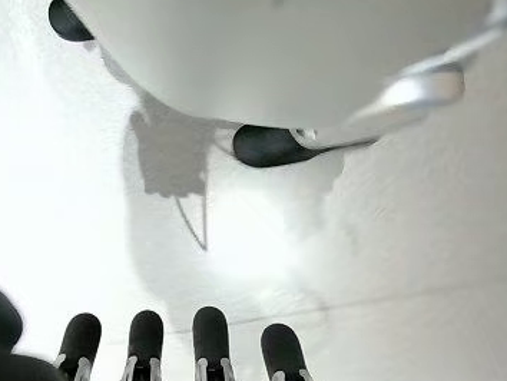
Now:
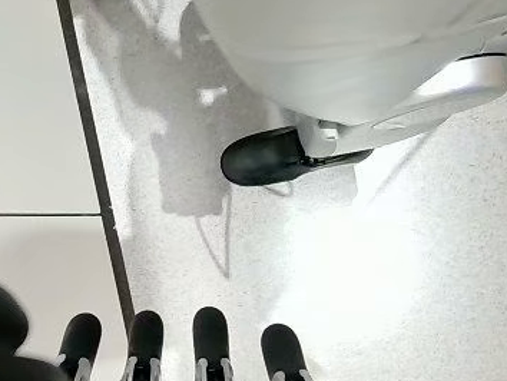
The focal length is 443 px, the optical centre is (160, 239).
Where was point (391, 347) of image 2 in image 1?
[147, 298]
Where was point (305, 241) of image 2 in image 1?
[78, 209]
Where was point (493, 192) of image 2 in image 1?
[220, 165]
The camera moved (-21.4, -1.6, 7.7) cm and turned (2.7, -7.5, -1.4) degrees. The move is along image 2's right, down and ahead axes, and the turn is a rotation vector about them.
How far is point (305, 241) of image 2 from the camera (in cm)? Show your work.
Match in image 1: (78, 209)
Lens distortion: small
Without the rotation = (78, 209) rotated by (-2.7, 7.5, 1.4) degrees = (137, 229)
Shift in x = 137 − 305 = -168 px
Pixels from centre = 137 − 160 = -23 px
Depth = (focal length × move right − pixels from centre × move ahead) / shift = (443 × (-21.4) − (-23) × 7.7) / (-168) = (-9480.2 − (-177.1)) / (-168) = -9303.1 / (-168) = 55.4 cm
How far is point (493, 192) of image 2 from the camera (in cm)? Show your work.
Match in image 1: (220, 165)
Lens distortion: too large to triangulate
Estimated depth ≈ 51.6 cm
